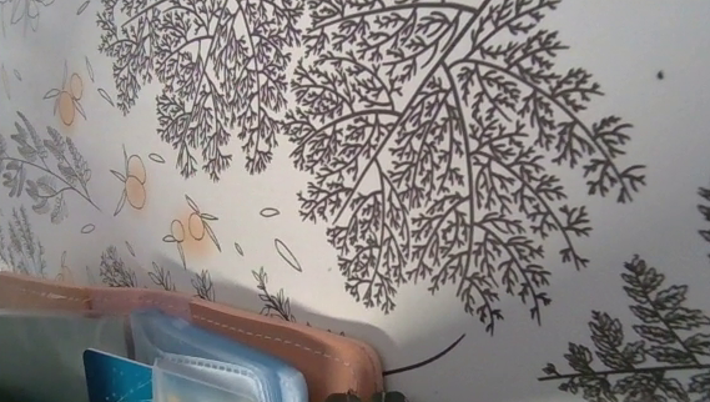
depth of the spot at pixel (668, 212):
6.2 cm
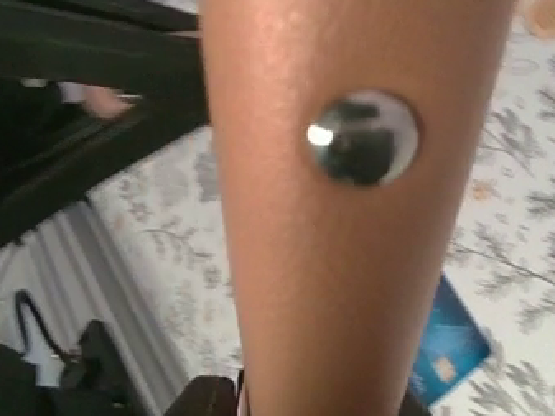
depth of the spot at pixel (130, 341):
56.9 cm
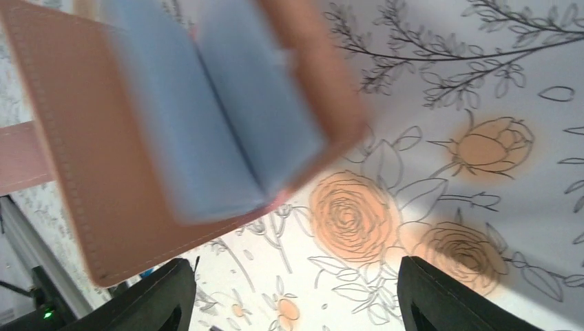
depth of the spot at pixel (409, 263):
9.1 cm
